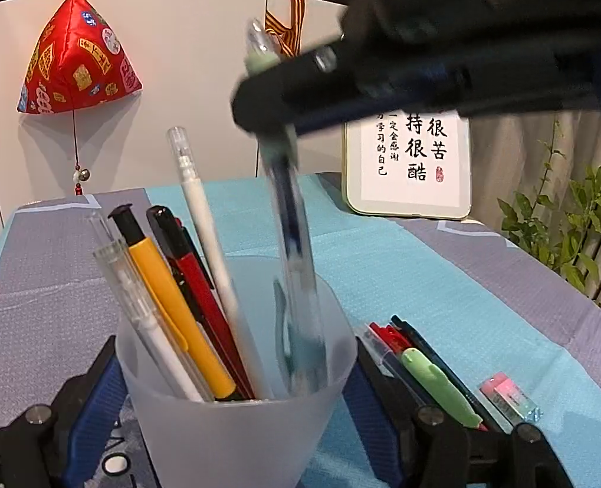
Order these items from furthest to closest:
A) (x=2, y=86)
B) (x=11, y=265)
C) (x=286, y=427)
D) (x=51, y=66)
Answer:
(x=2, y=86)
(x=51, y=66)
(x=11, y=265)
(x=286, y=427)

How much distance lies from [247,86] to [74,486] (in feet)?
0.366

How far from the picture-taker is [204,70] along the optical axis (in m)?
0.573

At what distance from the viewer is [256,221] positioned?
37.6 cm

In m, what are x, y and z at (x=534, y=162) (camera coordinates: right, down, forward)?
(0.596, -0.200, 0.756)

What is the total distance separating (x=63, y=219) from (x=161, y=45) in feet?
1.206

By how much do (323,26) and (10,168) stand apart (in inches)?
25.86

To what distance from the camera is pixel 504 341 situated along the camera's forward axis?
0.254 m

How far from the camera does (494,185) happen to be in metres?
0.860

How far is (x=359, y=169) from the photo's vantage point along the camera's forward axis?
0.423 m

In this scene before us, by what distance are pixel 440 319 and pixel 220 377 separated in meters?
0.208

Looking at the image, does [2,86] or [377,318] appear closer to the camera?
[377,318]

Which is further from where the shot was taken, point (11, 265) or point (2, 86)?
point (2, 86)

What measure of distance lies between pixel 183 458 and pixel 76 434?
0.040 metres

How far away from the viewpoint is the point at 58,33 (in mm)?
344

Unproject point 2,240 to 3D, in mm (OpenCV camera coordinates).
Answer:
(-296, -5, 272)

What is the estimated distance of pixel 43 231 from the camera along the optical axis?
29.9cm

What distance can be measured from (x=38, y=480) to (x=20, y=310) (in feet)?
0.707

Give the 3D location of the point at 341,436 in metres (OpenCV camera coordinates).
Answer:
(0.025, 0.100, 0.171)

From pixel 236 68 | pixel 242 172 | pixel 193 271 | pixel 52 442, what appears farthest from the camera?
pixel 242 172

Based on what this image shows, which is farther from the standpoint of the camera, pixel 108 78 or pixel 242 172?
pixel 242 172

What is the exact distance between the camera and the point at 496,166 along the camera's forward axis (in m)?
0.842

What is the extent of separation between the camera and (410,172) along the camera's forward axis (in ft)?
1.436
